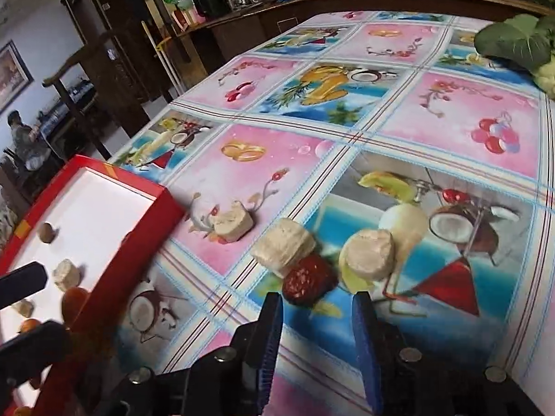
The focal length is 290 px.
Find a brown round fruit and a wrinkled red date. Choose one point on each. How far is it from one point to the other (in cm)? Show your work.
Brown round fruit: at (76, 295), depth ≈ 14.0 cm
Wrinkled red date: at (312, 279), depth ≈ 13.0 cm
Gap in the image plane ≈ 16.2 cm
Depth gap = 14.0 − 13.0 = 1.0 cm
Straight-line distance = √(gap in the image plane² + depth gap²) = √(16.2² + 1.0²) = 16.2 cm
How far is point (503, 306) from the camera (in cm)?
11.0
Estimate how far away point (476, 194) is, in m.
0.15
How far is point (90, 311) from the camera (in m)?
0.14
